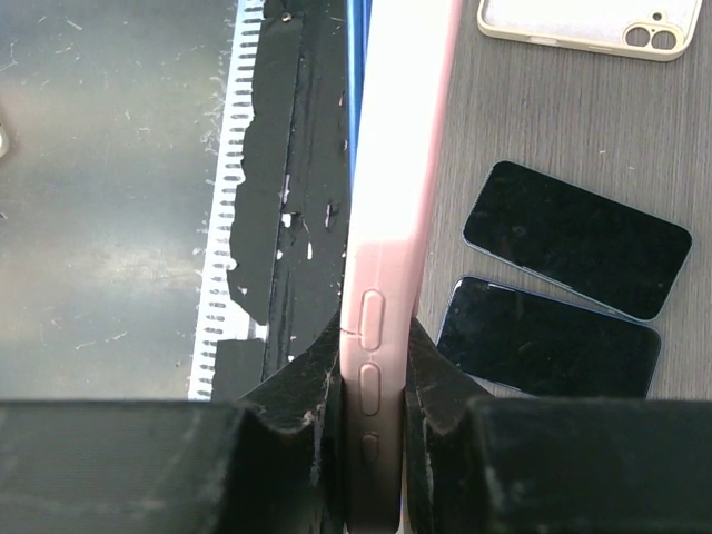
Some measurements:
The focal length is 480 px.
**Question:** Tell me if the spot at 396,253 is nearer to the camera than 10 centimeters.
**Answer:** Yes.

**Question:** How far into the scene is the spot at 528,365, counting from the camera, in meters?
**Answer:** 0.333 meters.

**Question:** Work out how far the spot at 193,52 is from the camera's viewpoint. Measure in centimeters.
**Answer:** 45.0 centimeters.

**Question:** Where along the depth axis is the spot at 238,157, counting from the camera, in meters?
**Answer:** 0.426 meters.

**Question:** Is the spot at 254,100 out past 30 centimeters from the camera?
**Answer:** Yes.

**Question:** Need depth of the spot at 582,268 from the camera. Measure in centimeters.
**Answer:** 32.7 centimeters.

